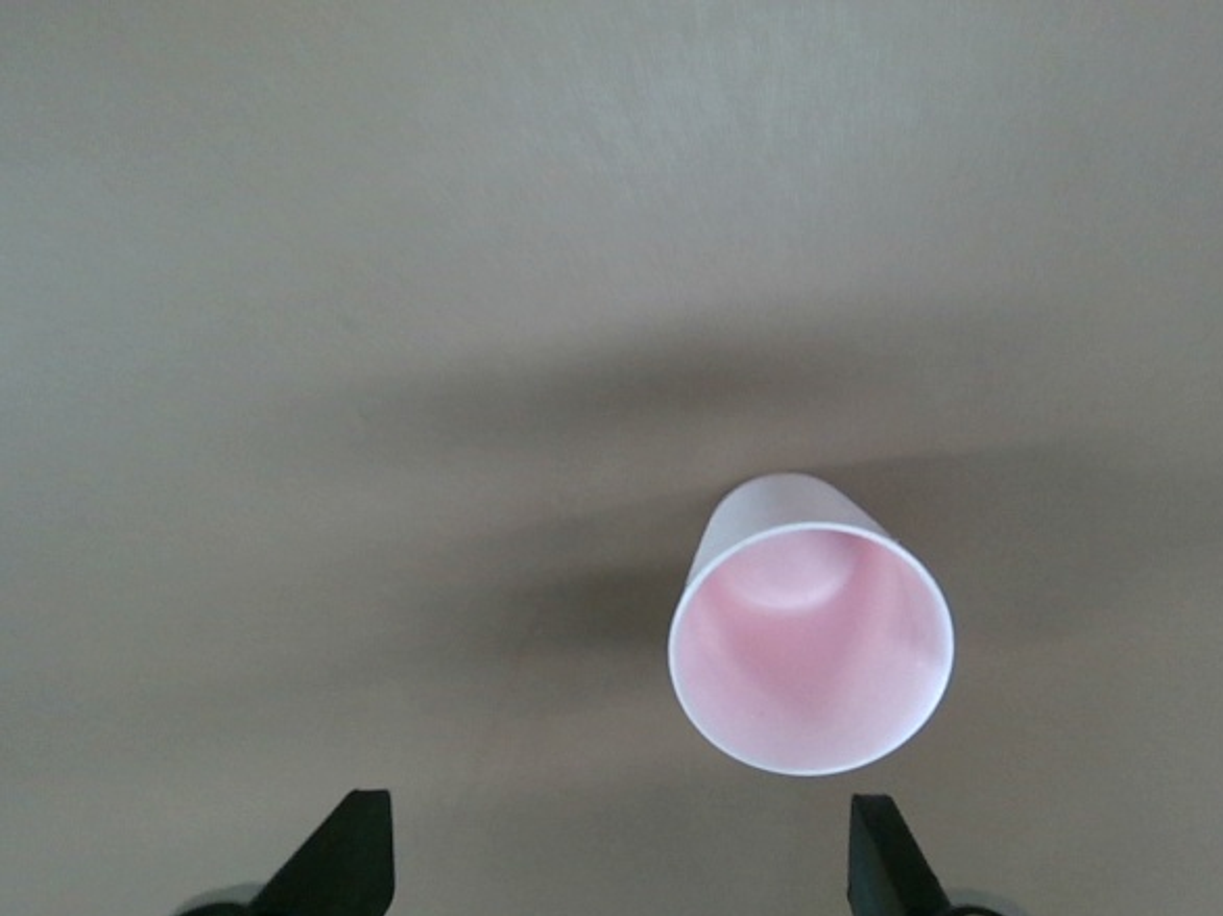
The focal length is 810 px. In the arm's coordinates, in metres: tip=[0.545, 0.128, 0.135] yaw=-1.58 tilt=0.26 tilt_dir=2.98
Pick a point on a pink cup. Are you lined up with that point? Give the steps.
Pink cup: pixel (800, 610)
Going straight down, the gripper lands at: (660, 548)
Offset right in the image ~ 0.051 m
Offset up in the image ~ -0.021 m
Image right, in the arm's axes = (cos(yaw), sin(yaw)) = (cos(-1.58), sin(-1.58)) = (-0.009, -1.000)
Image up, in the arm's axes = (-sin(yaw), cos(yaw)) = (1.000, -0.009)
Move = offset right * image right + offset up * image up = 0.051 * (-0.009, -1.000) + (-0.021) * (1.000, -0.009) = (-0.021, -0.051) m
Target = tip + move = (0.545, 0.128) + (-0.021, -0.051) = (0.524, 0.077) m
Distance to move = sqrt((-0.021)**2 + (-0.051)**2) = 0.055 m
Lined up (within 0.02 m)? 0.055 >= 0.02, so no
